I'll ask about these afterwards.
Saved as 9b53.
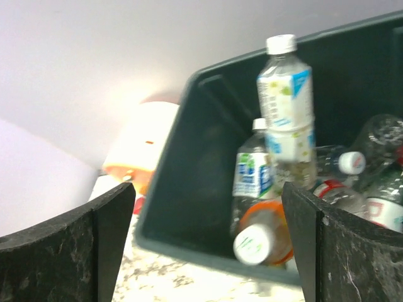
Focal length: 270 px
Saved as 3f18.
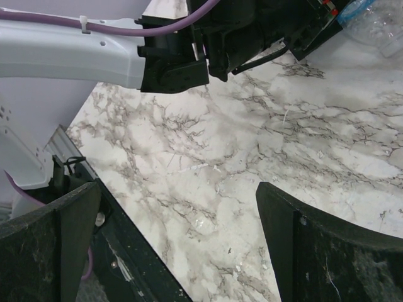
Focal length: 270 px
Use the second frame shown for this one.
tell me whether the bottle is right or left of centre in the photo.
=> right
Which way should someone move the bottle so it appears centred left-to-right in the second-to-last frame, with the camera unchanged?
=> left
